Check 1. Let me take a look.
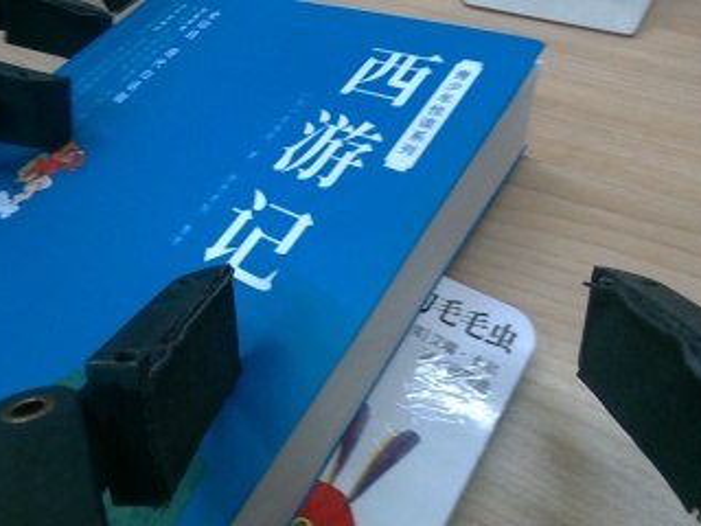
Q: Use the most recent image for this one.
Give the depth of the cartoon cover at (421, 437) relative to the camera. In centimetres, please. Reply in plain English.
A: Depth: 11.9cm.
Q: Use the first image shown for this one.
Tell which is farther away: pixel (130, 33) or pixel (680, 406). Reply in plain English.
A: Pixel (130, 33) lies farther out.
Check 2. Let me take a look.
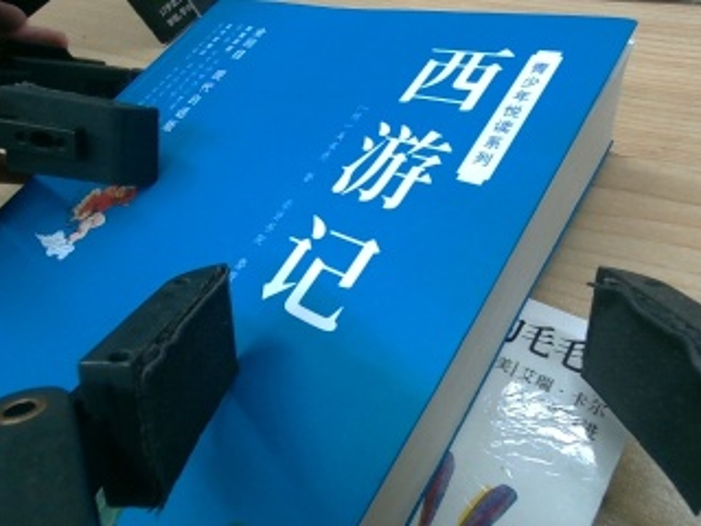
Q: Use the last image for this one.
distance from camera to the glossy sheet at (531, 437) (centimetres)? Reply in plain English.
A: I'd say 10.5cm.
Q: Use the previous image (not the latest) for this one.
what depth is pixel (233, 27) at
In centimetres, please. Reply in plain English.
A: 17.9cm from the camera.
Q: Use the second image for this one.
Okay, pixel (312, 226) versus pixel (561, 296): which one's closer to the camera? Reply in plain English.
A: Pixel (312, 226) is closest.
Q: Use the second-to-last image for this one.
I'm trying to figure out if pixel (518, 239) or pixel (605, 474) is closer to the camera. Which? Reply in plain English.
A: Should be pixel (605, 474).
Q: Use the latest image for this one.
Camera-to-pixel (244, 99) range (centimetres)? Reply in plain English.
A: Roughly 15.4cm from the viewpoint.
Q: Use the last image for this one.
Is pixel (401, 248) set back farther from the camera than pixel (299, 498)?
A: yes
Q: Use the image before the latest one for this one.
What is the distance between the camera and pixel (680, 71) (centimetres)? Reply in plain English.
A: The camera is 17.9cm from pixel (680, 71).
